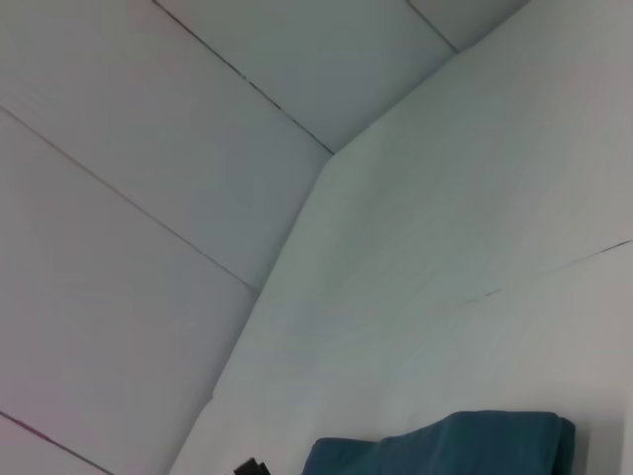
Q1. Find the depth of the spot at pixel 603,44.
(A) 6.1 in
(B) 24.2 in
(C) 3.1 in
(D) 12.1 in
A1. B

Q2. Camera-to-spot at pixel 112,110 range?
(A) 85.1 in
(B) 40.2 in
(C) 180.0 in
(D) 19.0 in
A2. B

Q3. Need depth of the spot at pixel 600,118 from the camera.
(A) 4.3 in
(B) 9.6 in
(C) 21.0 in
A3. C

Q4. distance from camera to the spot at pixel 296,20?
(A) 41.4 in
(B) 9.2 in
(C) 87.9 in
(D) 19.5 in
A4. A

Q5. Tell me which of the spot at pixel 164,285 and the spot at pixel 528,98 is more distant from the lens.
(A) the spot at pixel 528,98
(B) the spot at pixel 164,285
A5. B

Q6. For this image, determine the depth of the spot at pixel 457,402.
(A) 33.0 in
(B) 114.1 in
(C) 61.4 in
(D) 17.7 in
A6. D

